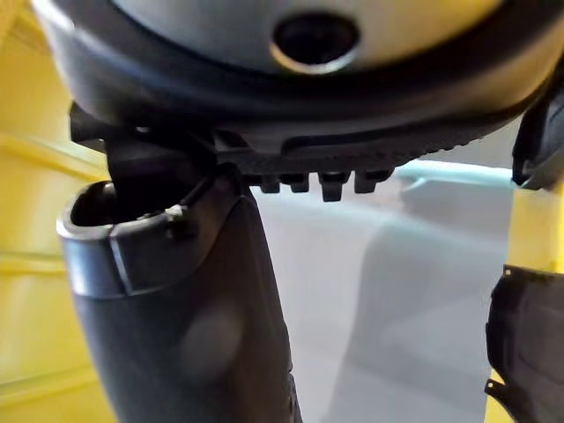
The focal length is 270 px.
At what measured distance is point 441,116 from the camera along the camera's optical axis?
6.0 centimetres

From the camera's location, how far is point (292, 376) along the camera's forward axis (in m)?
0.082

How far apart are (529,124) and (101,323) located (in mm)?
124

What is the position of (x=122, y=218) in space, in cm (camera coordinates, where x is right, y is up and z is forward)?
(-3.8, -0.1, 6.0)

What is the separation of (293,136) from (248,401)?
0.065 meters

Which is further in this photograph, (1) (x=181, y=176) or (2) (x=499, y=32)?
(1) (x=181, y=176)

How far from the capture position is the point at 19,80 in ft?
0.357

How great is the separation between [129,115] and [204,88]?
0.068 ft

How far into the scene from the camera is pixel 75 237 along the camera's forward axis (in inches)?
1.87

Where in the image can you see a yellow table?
[34, 265]

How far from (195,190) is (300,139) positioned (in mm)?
30

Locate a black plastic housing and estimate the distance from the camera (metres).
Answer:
(529, 345), 0.063 metres

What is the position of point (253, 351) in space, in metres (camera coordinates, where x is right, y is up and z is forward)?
(-0.008, -0.033, 0.064)

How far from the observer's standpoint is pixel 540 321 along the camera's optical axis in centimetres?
6.2

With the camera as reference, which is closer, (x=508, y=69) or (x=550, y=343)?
(x=508, y=69)

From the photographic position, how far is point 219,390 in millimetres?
59

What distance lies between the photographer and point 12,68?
0.111 meters

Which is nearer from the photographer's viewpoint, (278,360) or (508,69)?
(508,69)

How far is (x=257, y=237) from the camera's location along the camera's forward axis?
0.220ft
